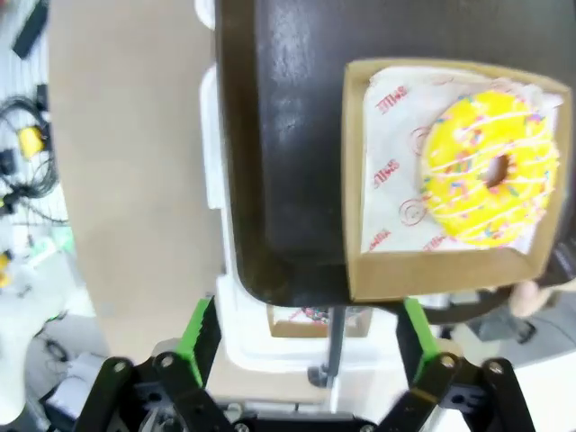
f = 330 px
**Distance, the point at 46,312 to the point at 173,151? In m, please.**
0.457 metres

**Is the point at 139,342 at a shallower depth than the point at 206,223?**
no

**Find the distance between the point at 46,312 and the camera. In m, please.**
0.520 metres

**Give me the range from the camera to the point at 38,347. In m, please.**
1.742 metres

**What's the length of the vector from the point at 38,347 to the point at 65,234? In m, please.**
1.947 metres

